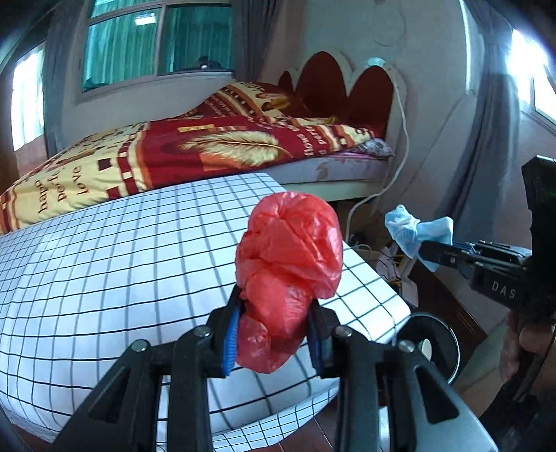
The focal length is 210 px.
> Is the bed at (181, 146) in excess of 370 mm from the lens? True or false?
true
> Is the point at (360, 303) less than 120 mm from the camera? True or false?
false
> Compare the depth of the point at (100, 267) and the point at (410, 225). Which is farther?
the point at (100, 267)
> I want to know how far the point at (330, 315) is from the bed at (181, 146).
~623 mm
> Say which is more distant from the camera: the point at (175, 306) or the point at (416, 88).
the point at (416, 88)
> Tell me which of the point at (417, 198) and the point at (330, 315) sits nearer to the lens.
the point at (330, 315)
